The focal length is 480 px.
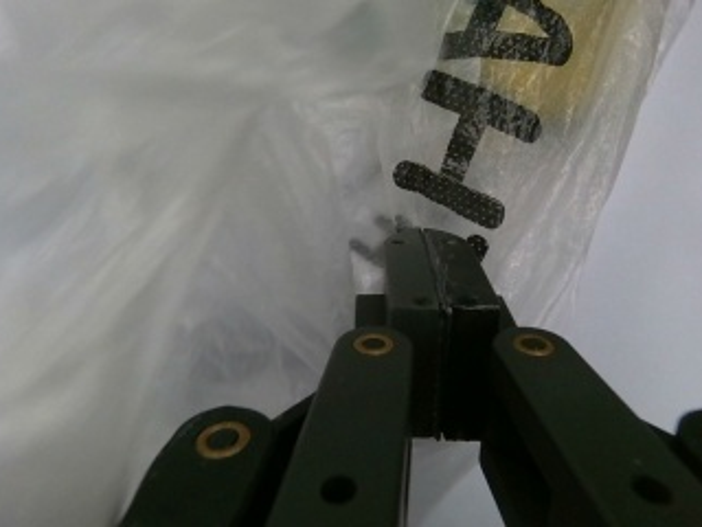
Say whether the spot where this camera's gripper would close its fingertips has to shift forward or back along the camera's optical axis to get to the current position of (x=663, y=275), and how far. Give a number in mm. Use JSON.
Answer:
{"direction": "forward", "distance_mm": 35}

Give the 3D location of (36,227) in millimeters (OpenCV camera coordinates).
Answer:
(-71, -8, 111)

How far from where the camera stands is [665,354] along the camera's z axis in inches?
5.52

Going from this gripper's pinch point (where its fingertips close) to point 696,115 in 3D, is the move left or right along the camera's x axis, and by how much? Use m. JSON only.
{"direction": "right", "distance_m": 0.110}

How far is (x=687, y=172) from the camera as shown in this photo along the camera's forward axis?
0.158 meters

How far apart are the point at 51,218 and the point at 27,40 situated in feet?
0.134

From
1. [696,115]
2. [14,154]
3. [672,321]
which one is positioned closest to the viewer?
[14,154]

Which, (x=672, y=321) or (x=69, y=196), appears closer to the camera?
(x=69, y=196)

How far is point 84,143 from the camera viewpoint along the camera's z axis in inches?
4.57

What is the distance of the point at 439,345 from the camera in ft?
0.264

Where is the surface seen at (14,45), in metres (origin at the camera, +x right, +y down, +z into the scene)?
(-0.076, -0.049, 0.111)

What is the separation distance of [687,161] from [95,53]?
184 mm

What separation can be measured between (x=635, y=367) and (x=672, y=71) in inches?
4.40

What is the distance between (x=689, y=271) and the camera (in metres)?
0.148

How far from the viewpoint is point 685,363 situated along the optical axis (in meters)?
0.141

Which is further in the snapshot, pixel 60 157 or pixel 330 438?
pixel 60 157

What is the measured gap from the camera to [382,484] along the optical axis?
0.051 meters

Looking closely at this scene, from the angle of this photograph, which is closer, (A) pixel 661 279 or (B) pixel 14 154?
(B) pixel 14 154

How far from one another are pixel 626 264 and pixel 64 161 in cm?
15.8

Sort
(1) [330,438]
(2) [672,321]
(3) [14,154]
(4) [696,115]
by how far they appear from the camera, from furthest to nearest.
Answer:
1. (4) [696,115]
2. (2) [672,321]
3. (3) [14,154]
4. (1) [330,438]

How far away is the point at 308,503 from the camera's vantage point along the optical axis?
4.9 cm

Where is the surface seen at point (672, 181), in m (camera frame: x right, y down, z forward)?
(0.109, -0.028, 0.156)

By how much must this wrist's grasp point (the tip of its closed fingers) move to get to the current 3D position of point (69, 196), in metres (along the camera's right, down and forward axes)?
(-0.082, -0.018, 0.004)

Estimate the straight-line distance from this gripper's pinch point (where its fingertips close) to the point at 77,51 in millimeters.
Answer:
96

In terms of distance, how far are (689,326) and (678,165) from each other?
5.6 centimetres

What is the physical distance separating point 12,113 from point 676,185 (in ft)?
0.630

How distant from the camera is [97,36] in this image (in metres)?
0.117
